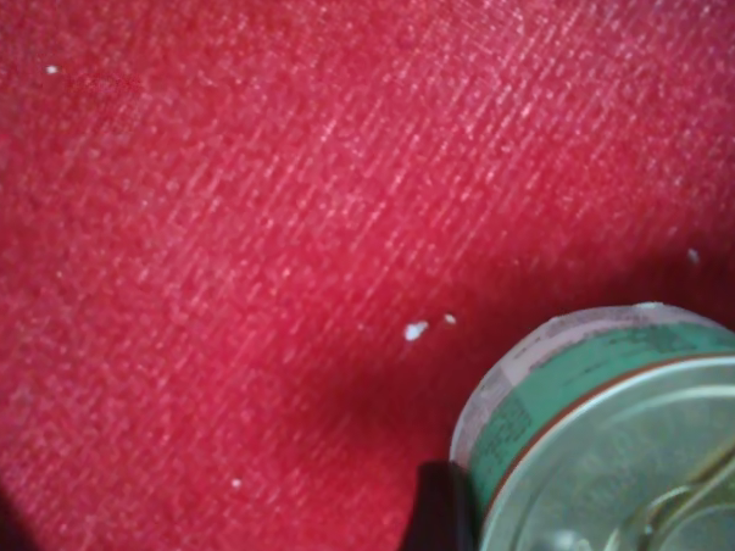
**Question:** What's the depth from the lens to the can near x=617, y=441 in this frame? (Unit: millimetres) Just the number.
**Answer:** 89

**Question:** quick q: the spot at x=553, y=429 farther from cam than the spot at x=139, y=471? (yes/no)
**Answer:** No.

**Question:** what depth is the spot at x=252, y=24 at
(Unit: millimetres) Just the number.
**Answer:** 114

